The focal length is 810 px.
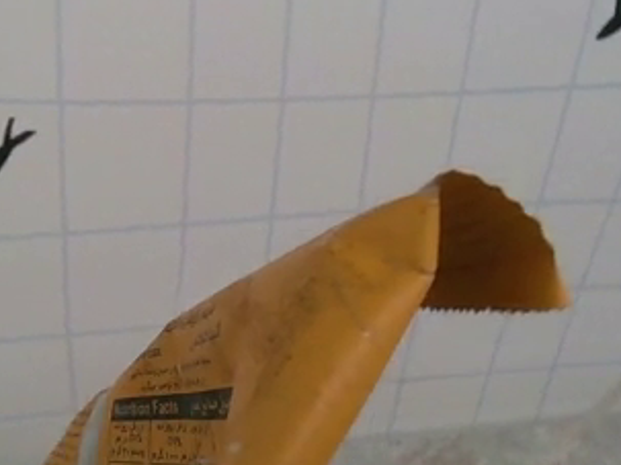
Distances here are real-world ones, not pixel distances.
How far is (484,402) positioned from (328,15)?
14.46 inches

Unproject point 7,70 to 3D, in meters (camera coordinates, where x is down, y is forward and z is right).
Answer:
(-0.097, 0.467, -0.181)

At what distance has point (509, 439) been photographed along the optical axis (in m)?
0.675

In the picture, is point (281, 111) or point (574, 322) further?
point (574, 322)

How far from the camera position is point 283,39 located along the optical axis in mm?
513

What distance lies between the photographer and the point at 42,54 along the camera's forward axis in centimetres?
46.9

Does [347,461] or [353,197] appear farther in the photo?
[347,461]

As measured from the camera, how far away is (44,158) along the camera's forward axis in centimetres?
49.8

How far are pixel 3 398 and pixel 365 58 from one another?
1.151ft

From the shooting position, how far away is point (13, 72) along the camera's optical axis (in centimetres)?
46.9

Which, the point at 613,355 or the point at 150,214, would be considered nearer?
the point at 150,214

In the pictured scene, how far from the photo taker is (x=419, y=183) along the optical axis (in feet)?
1.937

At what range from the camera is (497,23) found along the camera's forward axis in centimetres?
55.4

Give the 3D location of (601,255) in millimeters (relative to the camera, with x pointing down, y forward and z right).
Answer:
(19, 671, 226)

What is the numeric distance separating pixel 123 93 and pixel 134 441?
15.97 inches

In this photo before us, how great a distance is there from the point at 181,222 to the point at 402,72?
6.92 inches

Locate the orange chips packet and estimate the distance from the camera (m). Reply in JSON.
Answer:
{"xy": [300, 359], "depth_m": 0.084}

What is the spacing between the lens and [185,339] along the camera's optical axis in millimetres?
117
